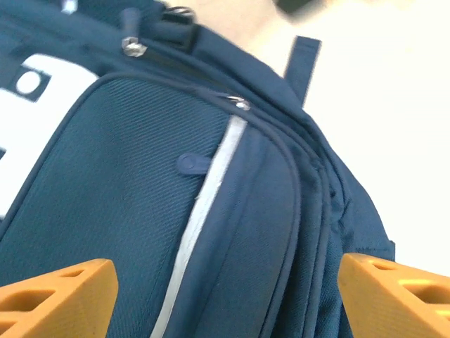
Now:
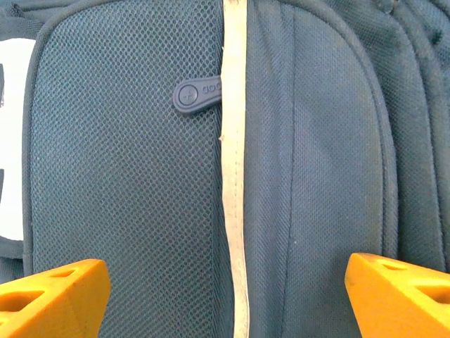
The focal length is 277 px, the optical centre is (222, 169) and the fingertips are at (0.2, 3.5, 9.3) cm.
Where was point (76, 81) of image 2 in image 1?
[110, 119]
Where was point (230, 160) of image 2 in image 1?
[197, 214]
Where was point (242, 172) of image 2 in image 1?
[202, 224]
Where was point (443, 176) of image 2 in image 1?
[317, 270]
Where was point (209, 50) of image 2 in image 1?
[210, 142]
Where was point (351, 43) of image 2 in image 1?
[293, 173]
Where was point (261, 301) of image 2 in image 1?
[180, 319]
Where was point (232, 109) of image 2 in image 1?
[211, 183]
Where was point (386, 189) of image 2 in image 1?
[283, 265]
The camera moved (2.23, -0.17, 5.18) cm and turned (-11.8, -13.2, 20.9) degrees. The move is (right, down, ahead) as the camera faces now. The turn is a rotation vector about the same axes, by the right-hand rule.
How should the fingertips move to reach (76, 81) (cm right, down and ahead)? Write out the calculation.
Match in image 1: (110, 119)
Lens distortion: small
With the camera's turn undone = (110, 119) rotated by (11.8, 13.2, -20.9) degrees = (155, 96)
Disparity in x = 155 − 76 = 79 px
Pixels from centre = 155 − 222 = -67 px
Depth = (focal length × move right − pixels from centre × move ahead) ÷ disparity = (277 × 2.23 − (-67) × 5.18) ÷ 79 = (617.71 − (-347.06)) ÷ 79 = 964.77 ÷ 79 = 12.2 cm
Right of the camera = (x − centre x) × depth ÷ focal length = (76 − 222) × 12.2 ÷ 277 = -6.4 cm
Down from the camera = (y − centre y) × depth ÷ focal length = (81 − 169) × 12.2 ÷ 277 = -3.9 cm
From the fingertips = (right, down, depth) − fingertips = (-6.4, -3.9, 12.2) − (0.2, 3.5, 9.3) = (-6.6, -7.4, 2.9) cm
Between the fingers? no
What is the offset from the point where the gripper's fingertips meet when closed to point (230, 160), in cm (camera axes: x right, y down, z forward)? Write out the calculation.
Match in image 1: (197, 214)
Lens distortion: small
With the camera's turn undone = (197, 214) rotated by (11.8, 13.2, -20.9) degrees = (267, 152)
Disparity in x = 267 − 230 = 37 px
Pixels from centre = 267 − 222 = 45 px
Depth = (focal length × move right − pixels from centre × move ahead) ÷ disparity = (277 × 2.23 − 45 × 5.18) ÷ 37 = (617.71 − 233.1) ÷ 37 = 384.61 ÷ 37 = 10.4 cm
Right of the camera = (x − centre x) × depth ÷ focal length = (230 − 222) × 10.4 ÷ 277 = 0.3 cm
Down from the camera = (y − centre y) × depth ÷ focal length = (160 − 169) × 10.4 ÷ 277 = -0.3 cm
From the fingertips = (right, down, depth) − fingertips = (0.3, -0.3, 10.4) − (0.2, 3.5, 9.3) = (0.1, -3.8, 1.1) cm
Between the fingers? no
